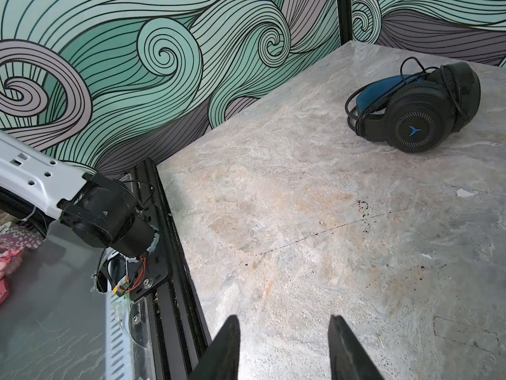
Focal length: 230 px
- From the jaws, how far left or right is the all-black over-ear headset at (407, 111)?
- 19.0 cm right
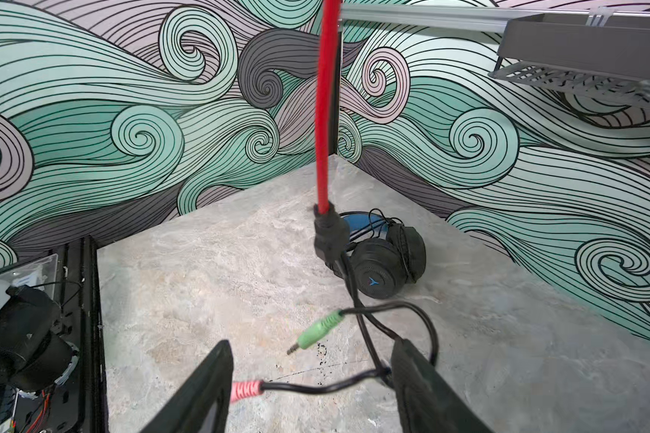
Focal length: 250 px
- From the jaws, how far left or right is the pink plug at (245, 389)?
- 9.1 cm left
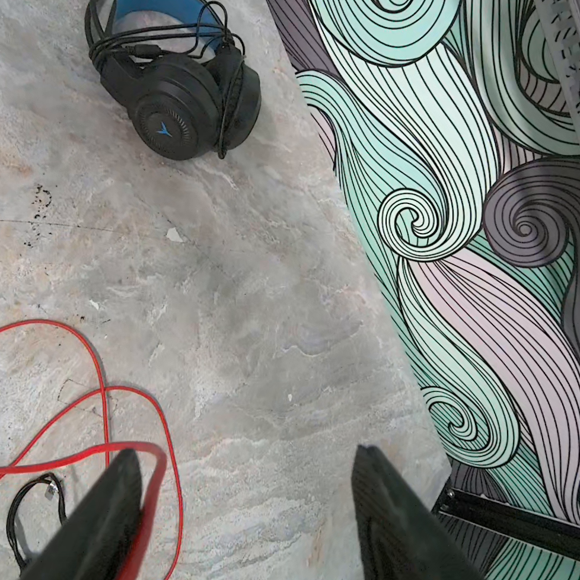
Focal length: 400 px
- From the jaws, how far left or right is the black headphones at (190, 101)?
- 5.1 cm left
